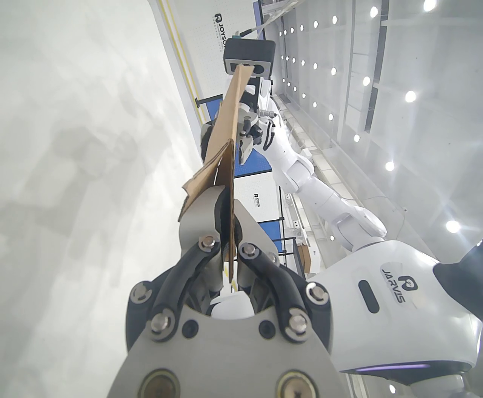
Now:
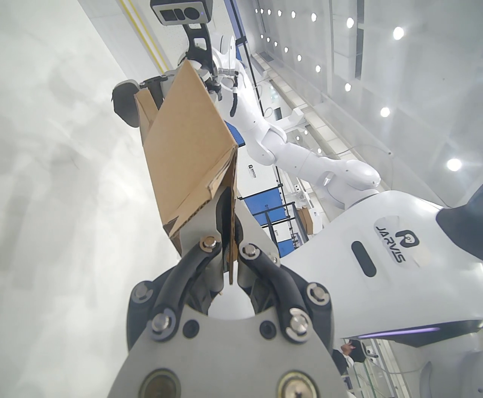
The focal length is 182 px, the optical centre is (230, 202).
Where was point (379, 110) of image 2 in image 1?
[384, 164]
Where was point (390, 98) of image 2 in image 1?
[396, 154]
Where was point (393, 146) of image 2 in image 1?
[394, 198]
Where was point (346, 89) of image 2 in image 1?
[354, 139]
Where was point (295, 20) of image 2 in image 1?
[316, 71]
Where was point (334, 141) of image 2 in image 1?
[338, 185]
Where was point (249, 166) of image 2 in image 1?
[255, 194]
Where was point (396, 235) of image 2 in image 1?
[398, 279]
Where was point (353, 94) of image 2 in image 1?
[361, 145]
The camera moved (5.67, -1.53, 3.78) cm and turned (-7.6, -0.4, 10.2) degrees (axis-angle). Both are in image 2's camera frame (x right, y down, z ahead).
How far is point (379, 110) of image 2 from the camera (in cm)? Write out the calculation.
Match in image 1: (384, 164)
Lens distortion: too large to triangulate
Depth ~ 378.0 cm
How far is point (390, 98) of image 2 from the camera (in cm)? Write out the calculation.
Match in image 1: (396, 154)
Lens distortion: too large to triangulate
Depth ~ 342.1 cm
